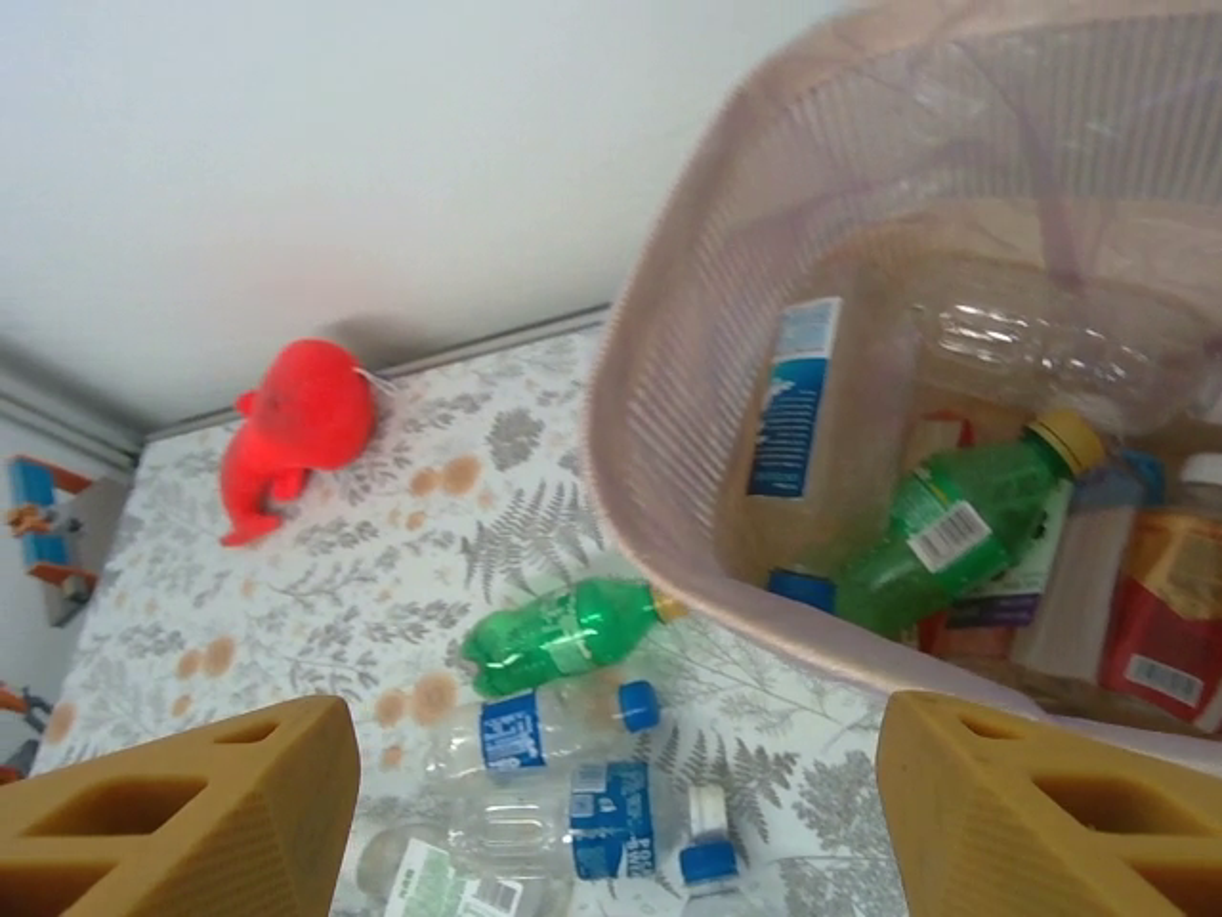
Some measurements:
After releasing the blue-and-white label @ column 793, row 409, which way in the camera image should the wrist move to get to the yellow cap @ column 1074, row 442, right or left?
Right
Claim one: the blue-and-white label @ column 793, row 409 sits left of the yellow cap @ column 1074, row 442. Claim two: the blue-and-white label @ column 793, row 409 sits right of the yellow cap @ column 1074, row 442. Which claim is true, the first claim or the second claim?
The first claim
